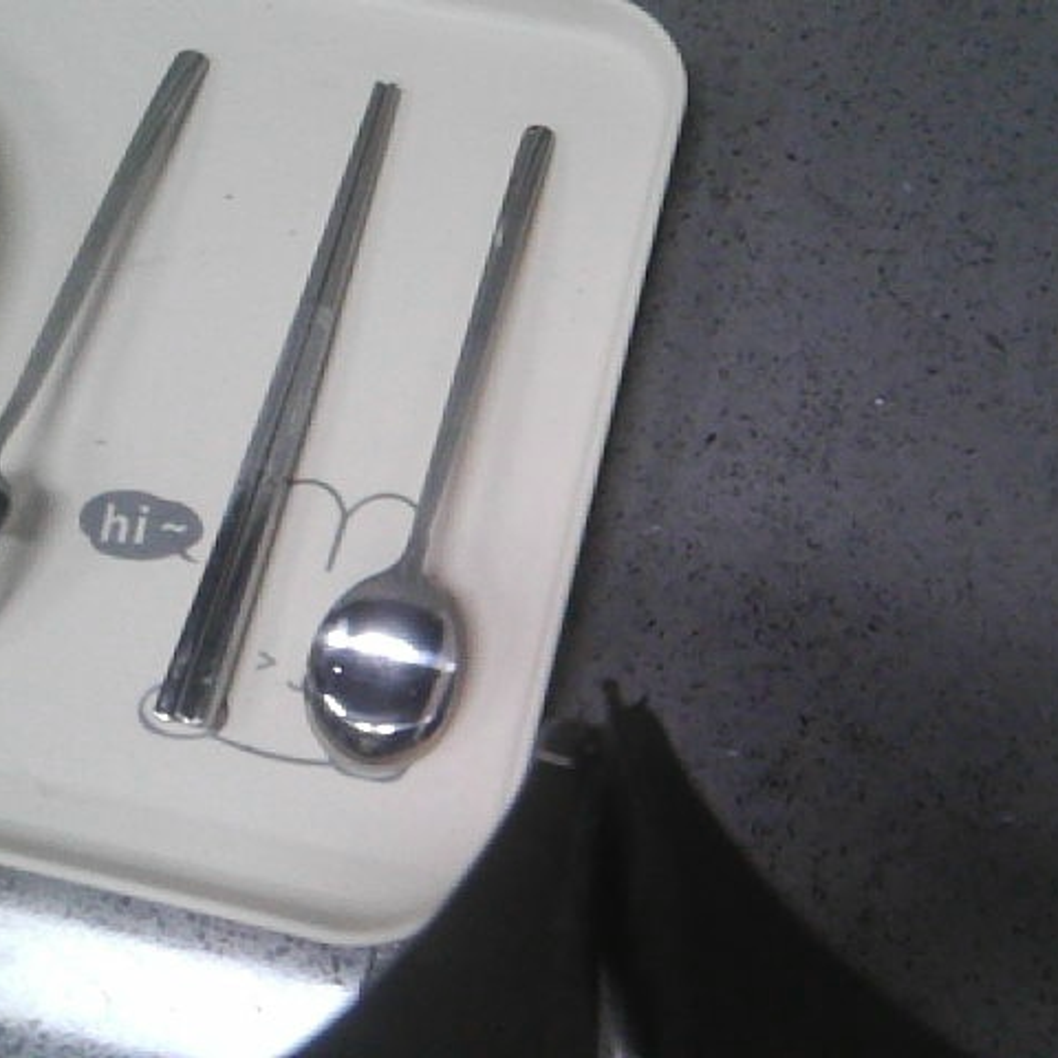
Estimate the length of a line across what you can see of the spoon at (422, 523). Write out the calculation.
True size ≈ 18.4 cm
Edge pixels: (354, 775), (531, 127)
Size in the image = √((531 − 354)² + (775 − 127)²) = 672 px
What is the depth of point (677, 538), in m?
0.278
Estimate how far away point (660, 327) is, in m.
0.297
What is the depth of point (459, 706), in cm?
26.5
